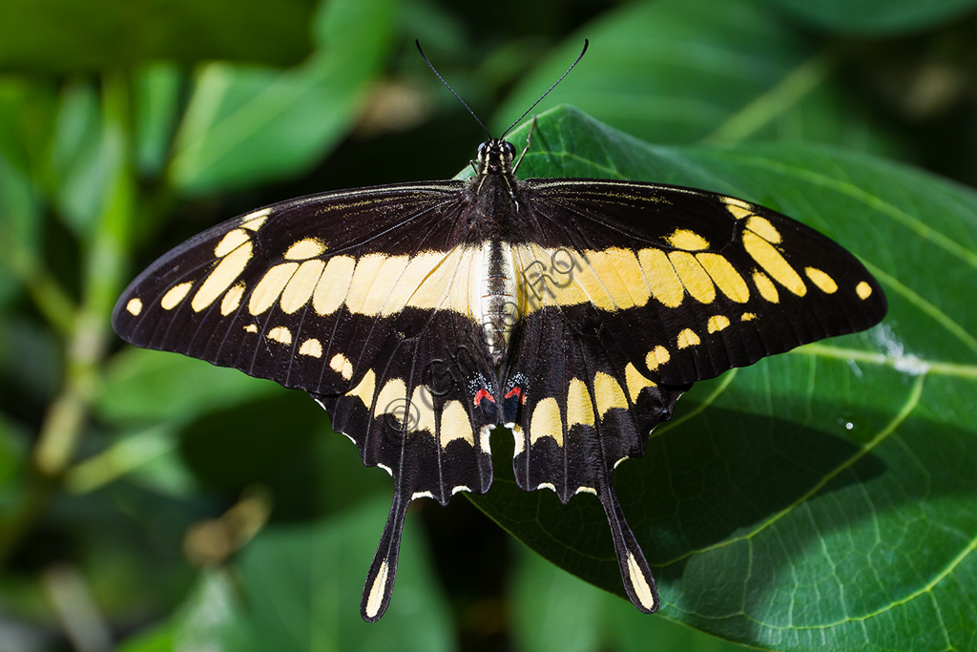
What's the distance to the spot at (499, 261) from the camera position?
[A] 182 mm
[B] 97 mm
A
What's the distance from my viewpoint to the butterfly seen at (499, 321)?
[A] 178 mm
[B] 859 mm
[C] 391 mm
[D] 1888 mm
A
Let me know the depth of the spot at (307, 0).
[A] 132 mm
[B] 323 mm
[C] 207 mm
C
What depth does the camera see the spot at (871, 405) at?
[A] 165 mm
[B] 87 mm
A
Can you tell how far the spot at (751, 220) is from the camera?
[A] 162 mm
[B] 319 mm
A
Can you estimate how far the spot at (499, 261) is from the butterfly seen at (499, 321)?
10 mm
